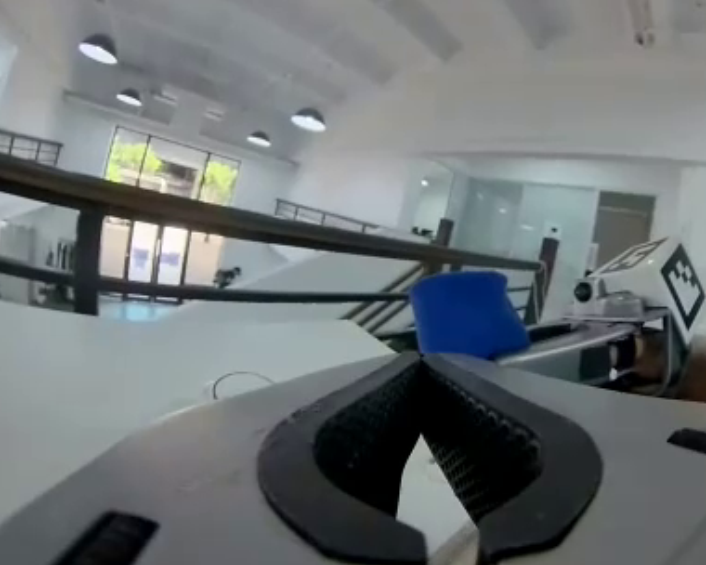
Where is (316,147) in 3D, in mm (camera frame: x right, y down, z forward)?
(-928, -3042, 6042)

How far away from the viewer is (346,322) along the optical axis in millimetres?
956

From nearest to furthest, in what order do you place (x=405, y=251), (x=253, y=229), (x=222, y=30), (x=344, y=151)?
1. (x=253, y=229)
2. (x=405, y=251)
3. (x=222, y=30)
4. (x=344, y=151)

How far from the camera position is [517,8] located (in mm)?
1767

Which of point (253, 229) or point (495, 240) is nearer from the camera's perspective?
point (253, 229)

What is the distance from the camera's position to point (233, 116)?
18.513ft

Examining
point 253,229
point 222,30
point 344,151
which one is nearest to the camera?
point 253,229

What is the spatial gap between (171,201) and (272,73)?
18.401 feet

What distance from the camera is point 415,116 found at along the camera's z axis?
3893 mm

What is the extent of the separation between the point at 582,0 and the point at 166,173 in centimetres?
794.0

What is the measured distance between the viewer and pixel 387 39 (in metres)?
3.277

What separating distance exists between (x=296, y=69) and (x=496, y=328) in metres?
5.937

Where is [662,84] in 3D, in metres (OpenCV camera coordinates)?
(3.086, -1.874, 1.291)

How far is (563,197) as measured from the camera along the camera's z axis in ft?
12.539

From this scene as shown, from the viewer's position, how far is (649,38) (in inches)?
43.03

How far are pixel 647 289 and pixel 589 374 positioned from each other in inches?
3.20

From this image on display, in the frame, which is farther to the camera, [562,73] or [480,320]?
[562,73]

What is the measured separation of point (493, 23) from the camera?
7.268 feet

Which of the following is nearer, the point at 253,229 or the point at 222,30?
the point at 253,229

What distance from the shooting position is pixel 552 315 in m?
4.115

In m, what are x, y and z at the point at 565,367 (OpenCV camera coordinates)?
(0.121, 0.057, 0.139)

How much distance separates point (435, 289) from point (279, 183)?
7.607m

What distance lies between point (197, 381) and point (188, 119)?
6.909 metres
